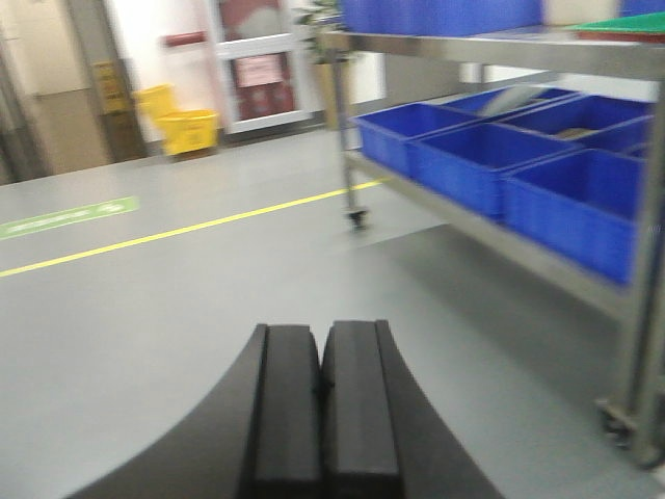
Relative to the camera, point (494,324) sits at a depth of one hundred sixty-five centimetres.
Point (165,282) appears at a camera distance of two hundred twelve centimetres.
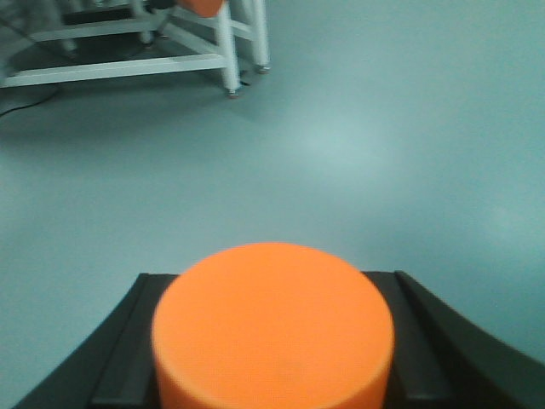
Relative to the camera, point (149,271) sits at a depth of one hundred twenty centimetres.
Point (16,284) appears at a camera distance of one hundred twenty-three centimetres.
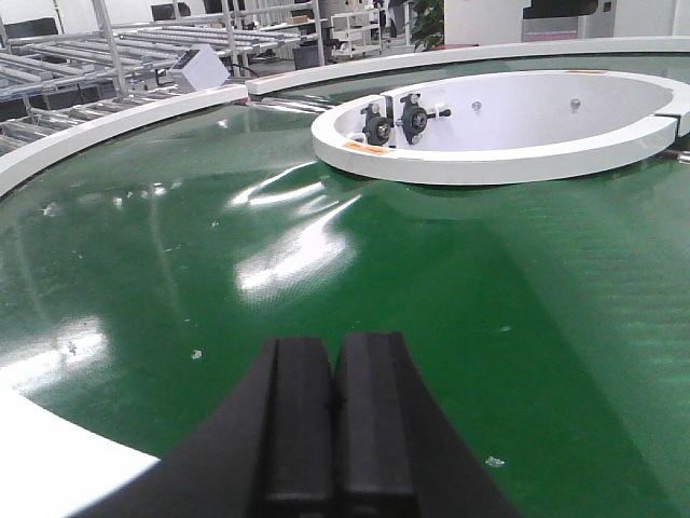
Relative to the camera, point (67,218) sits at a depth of seventy-one centimetres.
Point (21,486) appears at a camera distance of twenty-four centimetres.
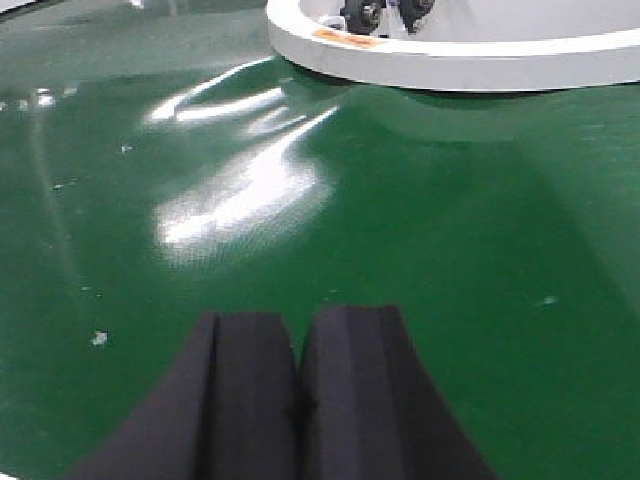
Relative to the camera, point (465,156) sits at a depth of fifty-five centimetres.
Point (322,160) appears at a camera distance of fifty-six centimetres.
